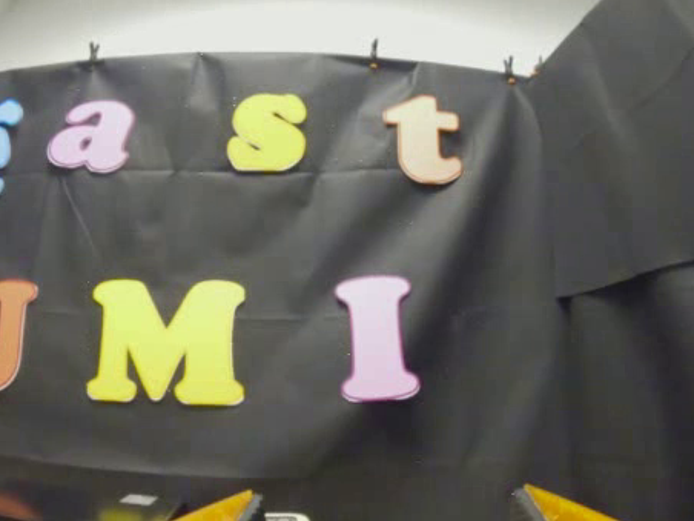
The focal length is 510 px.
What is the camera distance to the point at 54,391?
0.94 m

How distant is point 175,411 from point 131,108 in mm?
874

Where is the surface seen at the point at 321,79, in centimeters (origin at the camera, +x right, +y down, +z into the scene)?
(-7.4, -57.4, 129.9)

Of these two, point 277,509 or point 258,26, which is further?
point 258,26

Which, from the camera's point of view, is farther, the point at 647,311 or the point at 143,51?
the point at 143,51

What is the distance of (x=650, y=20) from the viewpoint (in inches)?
28.64

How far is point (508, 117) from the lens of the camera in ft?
4.24

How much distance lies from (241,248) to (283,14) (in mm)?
906

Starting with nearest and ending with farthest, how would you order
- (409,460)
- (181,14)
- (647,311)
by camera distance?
(647,311) → (409,460) → (181,14)

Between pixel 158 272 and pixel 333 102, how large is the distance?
2.238 ft

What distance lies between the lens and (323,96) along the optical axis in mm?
1289

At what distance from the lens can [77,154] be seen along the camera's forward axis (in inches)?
43.21

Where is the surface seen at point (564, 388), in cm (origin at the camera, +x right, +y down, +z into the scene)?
(51.3, 33.4, 105.4)

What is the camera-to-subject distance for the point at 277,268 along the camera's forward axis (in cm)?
114.1

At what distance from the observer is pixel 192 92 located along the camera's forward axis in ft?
4.00

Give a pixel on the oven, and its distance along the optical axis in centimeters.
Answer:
[71,509], 56.5 centimeters

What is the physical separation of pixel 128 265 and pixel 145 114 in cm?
45.8

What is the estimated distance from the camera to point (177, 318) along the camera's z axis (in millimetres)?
1066
